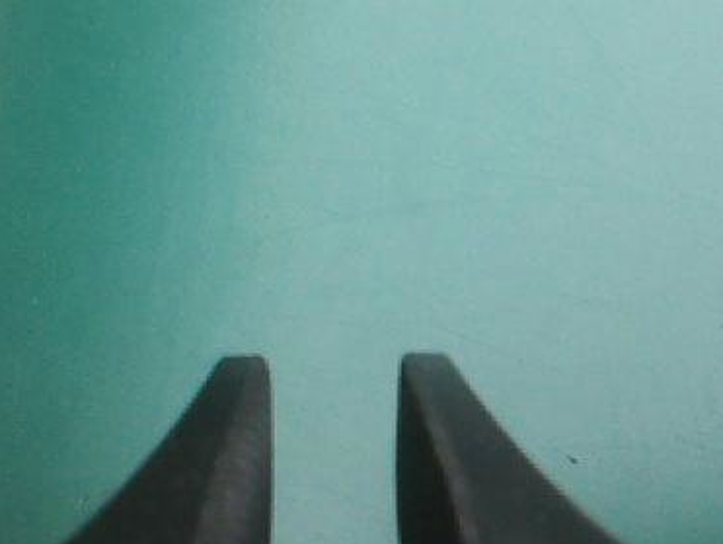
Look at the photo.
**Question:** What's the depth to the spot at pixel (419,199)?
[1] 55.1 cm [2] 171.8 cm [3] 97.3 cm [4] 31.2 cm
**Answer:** [4] 31.2 cm

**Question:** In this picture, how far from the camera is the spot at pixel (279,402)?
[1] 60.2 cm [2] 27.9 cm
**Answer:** [2] 27.9 cm

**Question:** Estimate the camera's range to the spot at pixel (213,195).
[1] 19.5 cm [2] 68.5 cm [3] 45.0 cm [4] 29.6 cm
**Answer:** [4] 29.6 cm

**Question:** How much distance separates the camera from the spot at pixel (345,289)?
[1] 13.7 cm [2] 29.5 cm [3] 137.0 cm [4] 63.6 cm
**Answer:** [2] 29.5 cm

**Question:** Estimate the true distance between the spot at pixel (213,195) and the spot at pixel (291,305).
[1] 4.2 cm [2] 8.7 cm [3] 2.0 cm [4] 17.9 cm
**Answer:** [1] 4.2 cm

